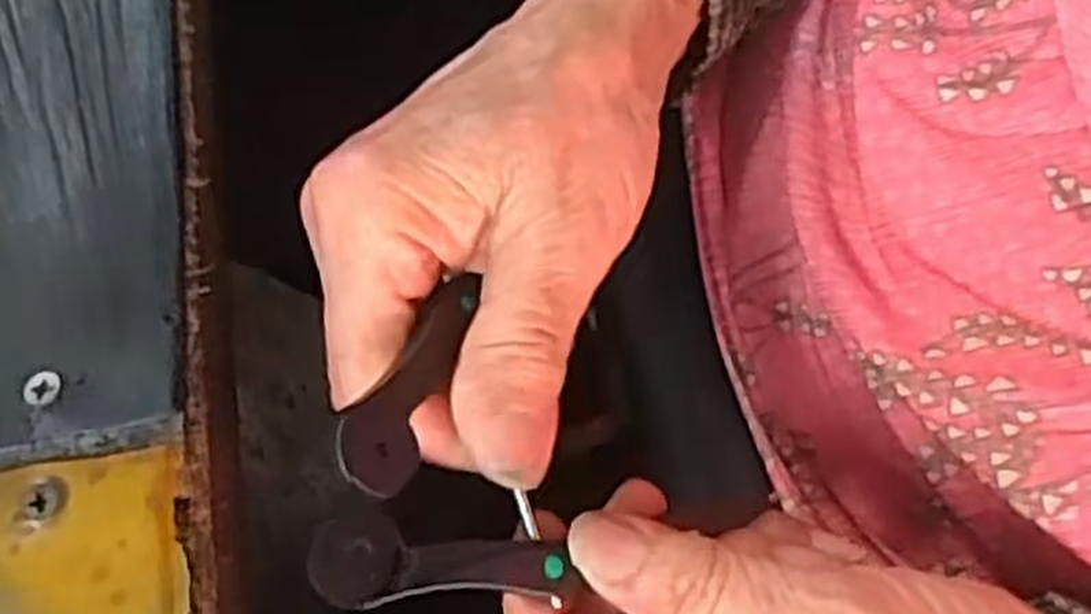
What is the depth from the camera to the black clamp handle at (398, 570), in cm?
21.6
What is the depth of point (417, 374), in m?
0.213
